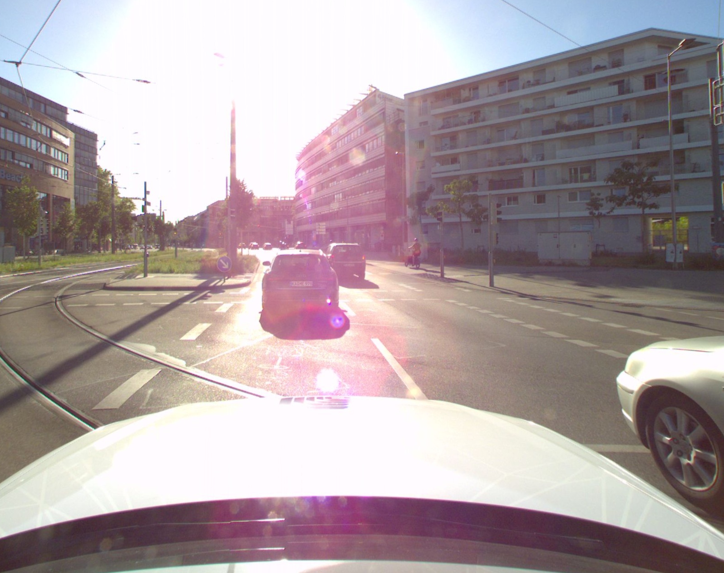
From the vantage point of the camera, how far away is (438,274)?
81.3 feet

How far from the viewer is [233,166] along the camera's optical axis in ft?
79.5

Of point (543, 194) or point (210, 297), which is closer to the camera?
point (210, 297)

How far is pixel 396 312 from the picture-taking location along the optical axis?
33.6ft

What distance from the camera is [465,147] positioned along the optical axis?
2161 inches

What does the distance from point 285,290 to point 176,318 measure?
232 centimetres

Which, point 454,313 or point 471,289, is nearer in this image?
point 454,313

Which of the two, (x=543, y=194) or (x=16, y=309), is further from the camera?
(x=543, y=194)

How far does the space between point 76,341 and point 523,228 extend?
170 ft

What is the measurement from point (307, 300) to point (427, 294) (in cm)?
662

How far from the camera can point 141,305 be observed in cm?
1088

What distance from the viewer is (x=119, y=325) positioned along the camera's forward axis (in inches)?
318

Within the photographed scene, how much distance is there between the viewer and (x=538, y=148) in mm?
50432

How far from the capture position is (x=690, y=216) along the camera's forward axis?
1868 inches

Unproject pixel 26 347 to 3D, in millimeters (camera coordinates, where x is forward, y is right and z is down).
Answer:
(6245, -5060, 926)

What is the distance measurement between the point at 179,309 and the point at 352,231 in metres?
68.0

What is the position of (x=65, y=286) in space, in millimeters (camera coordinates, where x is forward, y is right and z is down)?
(16864, -12181, 63)

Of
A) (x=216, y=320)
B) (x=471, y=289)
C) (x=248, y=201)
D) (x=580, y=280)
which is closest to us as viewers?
(x=216, y=320)

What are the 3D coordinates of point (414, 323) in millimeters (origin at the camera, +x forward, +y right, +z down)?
(8768, 958, 658)

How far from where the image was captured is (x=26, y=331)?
294 inches

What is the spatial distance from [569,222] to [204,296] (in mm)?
45718

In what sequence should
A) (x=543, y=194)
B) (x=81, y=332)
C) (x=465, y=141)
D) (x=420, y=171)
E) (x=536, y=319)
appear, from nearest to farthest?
(x=81, y=332)
(x=536, y=319)
(x=543, y=194)
(x=465, y=141)
(x=420, y=171)

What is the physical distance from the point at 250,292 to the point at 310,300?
20.4 feet
